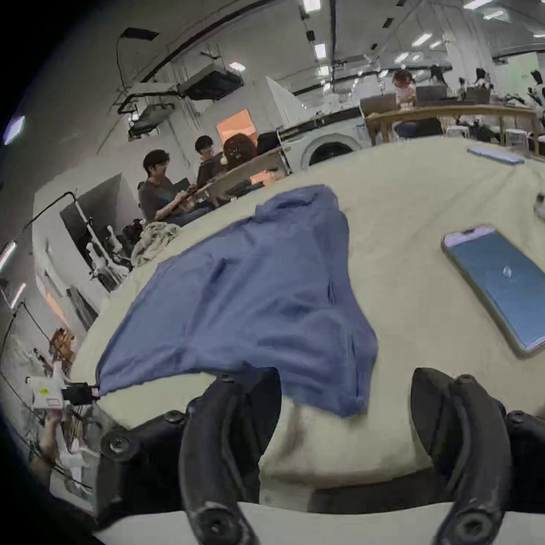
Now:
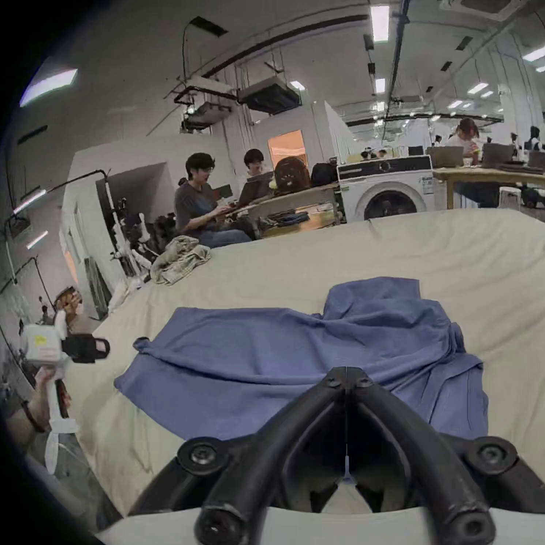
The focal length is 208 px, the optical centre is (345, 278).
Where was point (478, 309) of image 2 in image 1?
[365, 187]
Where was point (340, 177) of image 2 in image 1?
[281, 140]
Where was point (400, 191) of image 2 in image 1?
[337, 141]
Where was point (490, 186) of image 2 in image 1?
[432, 125]
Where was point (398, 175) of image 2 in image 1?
[333, 128]
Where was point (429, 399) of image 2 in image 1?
[305, 225]
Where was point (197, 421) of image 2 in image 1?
[172, 299]
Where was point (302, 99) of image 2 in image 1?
[243, 79]
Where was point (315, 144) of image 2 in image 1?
[263, 119]
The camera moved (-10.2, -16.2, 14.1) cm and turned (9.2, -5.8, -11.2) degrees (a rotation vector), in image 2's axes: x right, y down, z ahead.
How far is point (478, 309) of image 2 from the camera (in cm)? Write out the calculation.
Same point in image 1: (365, 187)
Lens distortion: too large to triangulate
Depth ≈ 29.3 cm
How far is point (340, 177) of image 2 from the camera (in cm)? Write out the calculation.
Same point in image 1: (281, 140)
Lens distortion: too large to triangulate
Depth ≈ 119.1 cm
